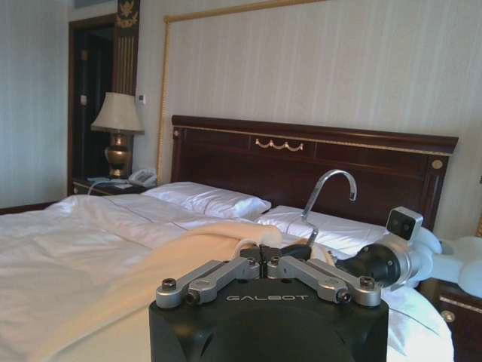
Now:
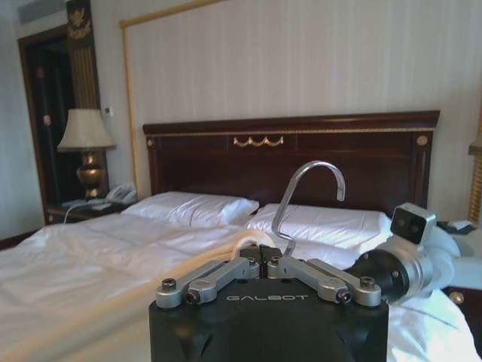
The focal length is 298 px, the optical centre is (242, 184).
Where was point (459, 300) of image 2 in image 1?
[450, 319]
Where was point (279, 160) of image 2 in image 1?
[296, 165]
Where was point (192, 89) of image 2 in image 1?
[223, 88]
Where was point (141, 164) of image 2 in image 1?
[165, 152]
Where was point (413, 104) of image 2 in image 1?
[432, 128]
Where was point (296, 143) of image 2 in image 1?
[315, 151]
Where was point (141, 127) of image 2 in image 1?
[170, 117]
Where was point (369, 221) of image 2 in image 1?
[374, 233]
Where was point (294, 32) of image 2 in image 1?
[328, 46]
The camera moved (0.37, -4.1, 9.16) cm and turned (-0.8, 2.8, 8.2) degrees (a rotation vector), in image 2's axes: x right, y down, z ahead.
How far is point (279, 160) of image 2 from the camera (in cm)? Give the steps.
In image 1: (296, 165)
Lens distortion: small
Corrected for the turn = (296, 165) rotated by (0.8, -2.8, -8.2) degrees = (278, 155)
Disparity in y = 155 − 160 = -5 px, too small to triangulate
Depth by eye ≈ 185.5 cm
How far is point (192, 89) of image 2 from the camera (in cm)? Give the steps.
In image 1: (223, 88)
Lens distortion: small
Corrected for the turn = (223, 88) rotated by (0.8, -2.8, -8.2) degrees = (194, 88)
Disparity in x = 194 − 192 = 2 px, too small to triangulate
Depth by eye ≈ 211.8 cm
